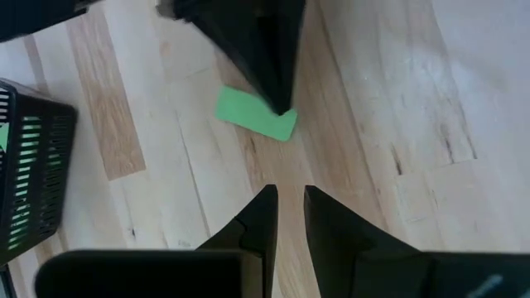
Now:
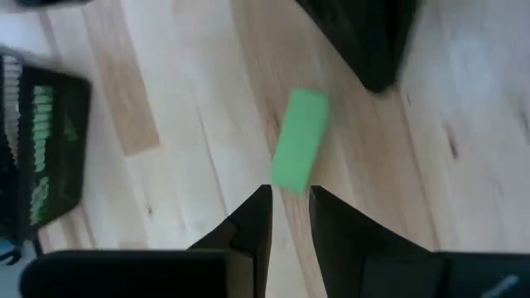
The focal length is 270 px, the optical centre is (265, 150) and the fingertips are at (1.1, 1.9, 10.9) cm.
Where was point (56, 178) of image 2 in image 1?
[37, 204]
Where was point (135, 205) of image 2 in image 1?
[118, 228]
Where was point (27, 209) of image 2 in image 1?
[7, 233]
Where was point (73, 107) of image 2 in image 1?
[58, 133]
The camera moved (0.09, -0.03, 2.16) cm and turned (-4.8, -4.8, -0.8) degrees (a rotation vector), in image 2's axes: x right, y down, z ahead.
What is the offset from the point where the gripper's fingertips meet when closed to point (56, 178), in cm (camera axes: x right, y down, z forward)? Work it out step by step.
In image 1: (37, 204)
Lens distortion: small
With the camera's turn undone = (37, 204) rotated by (4.8, 4.8, 0.8) degrees = (75, 175)
Parallax in x = 75 - 56 = 19 px
Pixels from centre = 75 - 265 = -190 px
Depth = (focal length · move right - pixels from centre · move ahead) / parallax = (270 · 0.09 - (-190) · 2.16) / 19 = (24.3 - (-410.4)) / 19 = 434.7 / 19 = 22.9 cm
Right of the camera ≈ -18.0 cm
Down from the camera ≈ 2.4 cm
From the fingertips = (right, down, depth) - fingertips = (-18.0, 2.4, 22.9) - (1.1, 1.9, 10.9) = (-19.1, 0.5, 12.0) cm
Is that point where the fingertips would close? no
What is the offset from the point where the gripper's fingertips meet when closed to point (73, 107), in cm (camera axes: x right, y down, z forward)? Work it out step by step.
In image 1: (58, 133)
Lens distortion: small
With the camera's turn undone = (58, 133) rotated by (4.8, 4.8, 0.8) degrees = (91, 109)
Parallax in x = 91 - 73 = 18 px
Pixels from centre = 91 - 265 = -174 px
Depth = (focal length · move right - pixels from centre · move ahead) / parallax = (270 · 0.09 - (-174) · 2.16) / 18 = (24.3 - (-375.84)) / 18 = 400.14 / 18 = 22.2 cm
Right of the camera ≈ -16.0 cm
Down from the camera ≈ -3.6 cm
From the fingertips = (right, down, depth) - fingertips = (-16.0, -3.6, 22.2) - (1.1, 1.9, 10.9) = (-17.1, -5.5, 11.3) cm
Is that point where the fingertips would close? no
